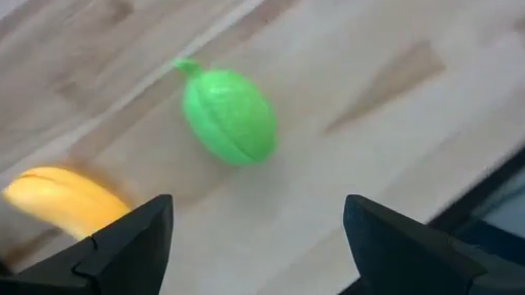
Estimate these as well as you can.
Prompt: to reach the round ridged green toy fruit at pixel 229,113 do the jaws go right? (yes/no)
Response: No

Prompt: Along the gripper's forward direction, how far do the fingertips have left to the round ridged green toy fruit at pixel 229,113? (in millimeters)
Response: ~108 mm

